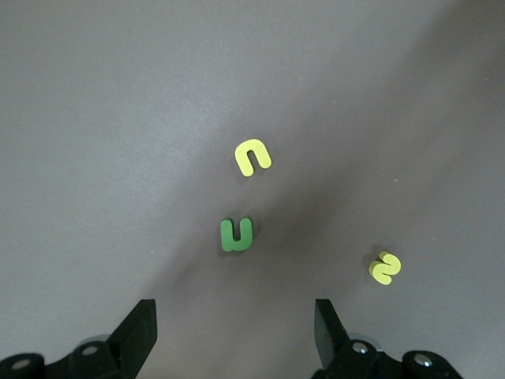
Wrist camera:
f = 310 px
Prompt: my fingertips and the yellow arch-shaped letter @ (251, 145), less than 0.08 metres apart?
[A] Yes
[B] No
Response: B

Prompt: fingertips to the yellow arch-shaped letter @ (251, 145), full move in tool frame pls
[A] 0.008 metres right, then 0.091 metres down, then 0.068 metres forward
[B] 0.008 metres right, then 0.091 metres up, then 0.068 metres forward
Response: B

